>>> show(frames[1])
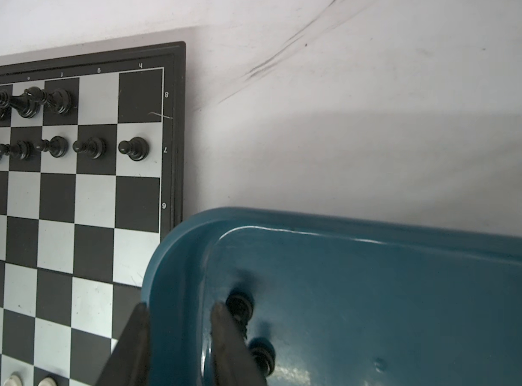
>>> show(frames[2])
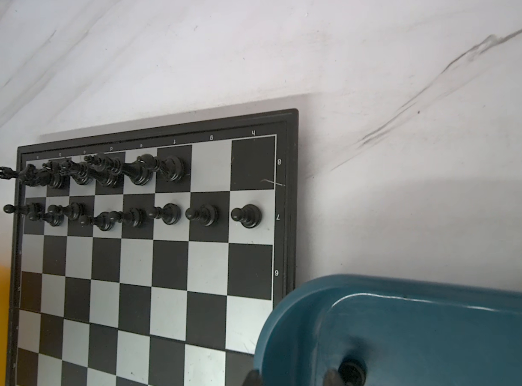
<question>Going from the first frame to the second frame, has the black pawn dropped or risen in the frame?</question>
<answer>Dropped.</answer>
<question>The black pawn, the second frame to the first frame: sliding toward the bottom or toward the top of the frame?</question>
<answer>Toward the top.</answer>
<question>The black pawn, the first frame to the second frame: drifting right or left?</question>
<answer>Right.</answer>
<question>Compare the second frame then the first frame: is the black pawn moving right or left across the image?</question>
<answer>Left.</answer>
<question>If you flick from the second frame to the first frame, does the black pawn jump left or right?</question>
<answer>Left.</answer>
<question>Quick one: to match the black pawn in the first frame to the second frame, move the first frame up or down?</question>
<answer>Down.</answer>
